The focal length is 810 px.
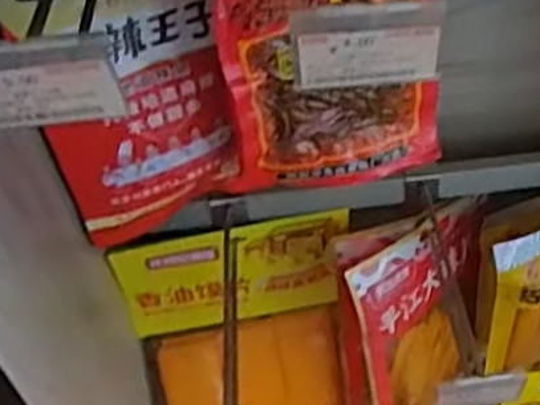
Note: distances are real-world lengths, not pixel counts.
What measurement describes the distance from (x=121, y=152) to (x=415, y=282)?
10.98 inches

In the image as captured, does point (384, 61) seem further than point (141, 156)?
No

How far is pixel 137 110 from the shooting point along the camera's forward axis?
585 millimetres

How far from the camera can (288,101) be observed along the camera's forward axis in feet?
1.856

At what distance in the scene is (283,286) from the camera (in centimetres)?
78.2

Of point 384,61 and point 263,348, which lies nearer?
point 384,61

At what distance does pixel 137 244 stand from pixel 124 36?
216 millimetres

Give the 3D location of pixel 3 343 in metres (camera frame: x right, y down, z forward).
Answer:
(-0.145, 0.078, 0.492)

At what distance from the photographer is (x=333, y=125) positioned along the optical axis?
59.8cm

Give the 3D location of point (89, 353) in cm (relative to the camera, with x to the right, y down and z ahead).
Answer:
(-13.4, 11.6, 66.3)

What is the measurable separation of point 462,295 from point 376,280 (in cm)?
13.7

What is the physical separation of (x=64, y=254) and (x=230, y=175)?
14.3cm

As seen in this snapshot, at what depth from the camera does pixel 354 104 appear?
59.4 centimetres

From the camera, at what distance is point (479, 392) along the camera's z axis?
0.532 meters

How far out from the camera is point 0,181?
1.609 feet

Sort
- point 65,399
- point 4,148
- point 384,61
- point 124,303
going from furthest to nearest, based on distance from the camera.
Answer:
point 124,303 > point 65,399 > point 4,148 > point 384,61

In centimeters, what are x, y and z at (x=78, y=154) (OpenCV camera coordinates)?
(-13.0, -3.4, 60.4)

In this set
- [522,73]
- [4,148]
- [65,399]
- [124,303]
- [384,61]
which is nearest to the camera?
[384,61]

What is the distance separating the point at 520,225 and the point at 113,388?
1.245ft

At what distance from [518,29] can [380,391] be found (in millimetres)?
353

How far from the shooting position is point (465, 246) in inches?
29.81

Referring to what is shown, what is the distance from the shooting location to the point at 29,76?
32.0cm

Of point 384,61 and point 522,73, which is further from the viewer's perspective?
point 522,73
